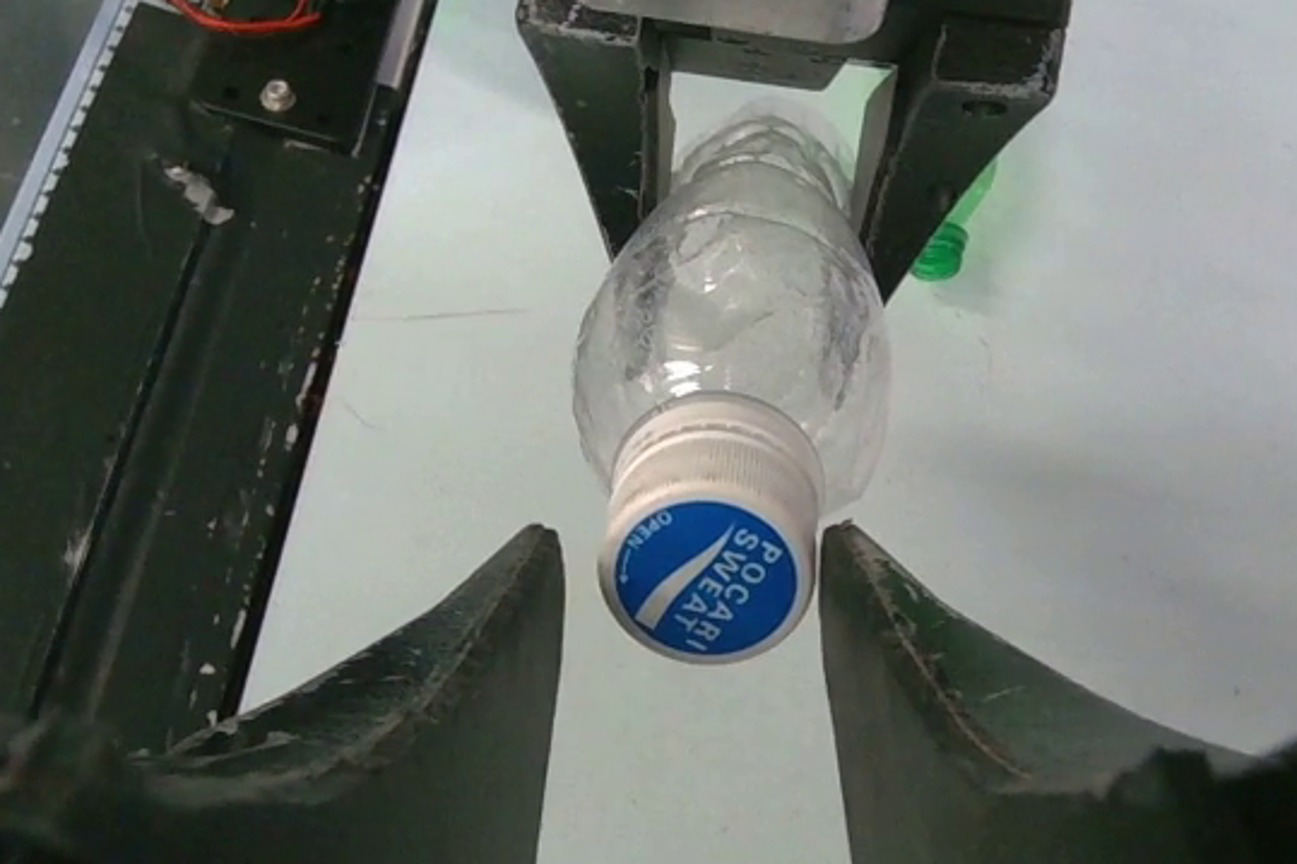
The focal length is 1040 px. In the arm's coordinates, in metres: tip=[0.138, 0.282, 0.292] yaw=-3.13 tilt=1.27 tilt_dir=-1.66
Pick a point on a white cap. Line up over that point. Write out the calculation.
White cap: at (708, 547)
Where the gripper would land: (686, 547)
Error right in the image ≈ -0.001 m
Error up in the image ≈ -0.004 m
Image right, in the arm's axes = (cos(yaw), sin(yaw)) = (cos(-3.13), sin(-3.13)) = (-1.000, -0.012)
Image up, in the arm's axes = (-sin(yaw), cos(yaw)) = (0.012, -1.000)
Move = error right * image right + error up * image up = -0.001 * (-1.000, -0.012) + (-0.004) * (0.012, -1.000) = (0.001, 0.004) m
Target = tip + move = (0.138, 0.282) + (0.001, 0.004) = (0.139, 0.286) m
Distance to move = sqrt(0.001^2 + 0.004^2) = 0.004 m
Lined up already (within 0.02 m)? 0.004 < 0.02, so yes
